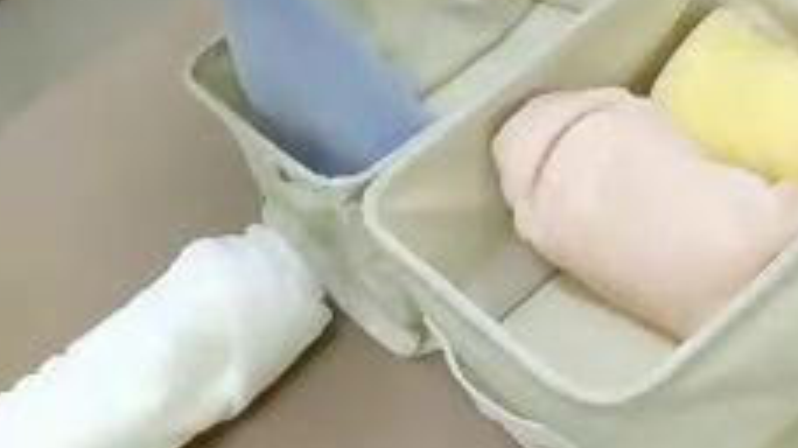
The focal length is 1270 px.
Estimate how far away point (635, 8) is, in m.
0.69
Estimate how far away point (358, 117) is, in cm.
74.1
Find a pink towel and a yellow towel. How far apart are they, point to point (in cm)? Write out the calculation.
Pink towel: at (614, 194), depth ≈ 64.5 cm
Yellow towel: at (778, 113), depth ≈ 63.8 cm
Difference across the image ≈ 9.5 cm
Depth difference = 64.5 − 63.8 = 0.7 cm
Total distance = √(difference across the image² + depth difference²) = √(9.5² + 0.7²) = 9.5 cm
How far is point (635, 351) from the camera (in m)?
0.67
